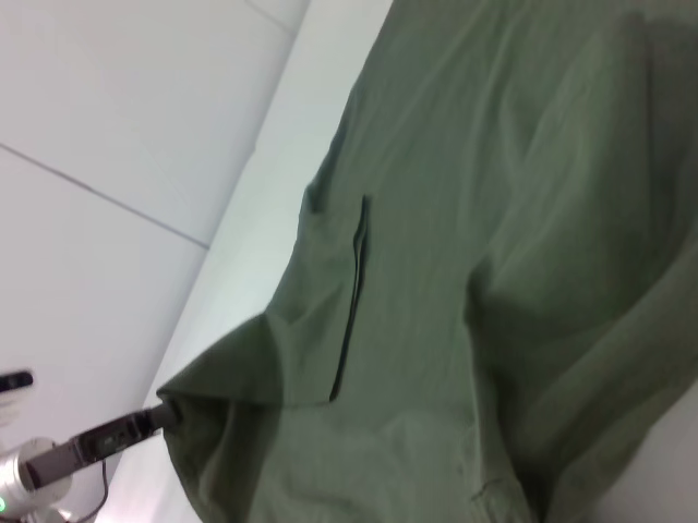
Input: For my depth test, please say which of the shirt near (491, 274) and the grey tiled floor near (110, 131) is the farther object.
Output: the grey tiled floor
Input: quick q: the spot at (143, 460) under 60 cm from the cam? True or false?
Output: false
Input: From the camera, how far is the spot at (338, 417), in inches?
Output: 16.9 in
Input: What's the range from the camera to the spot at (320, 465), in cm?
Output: 42.2 cm
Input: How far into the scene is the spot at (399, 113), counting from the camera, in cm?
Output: 56.5 cm
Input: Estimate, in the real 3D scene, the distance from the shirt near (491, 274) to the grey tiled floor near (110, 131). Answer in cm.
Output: 74.3 cm
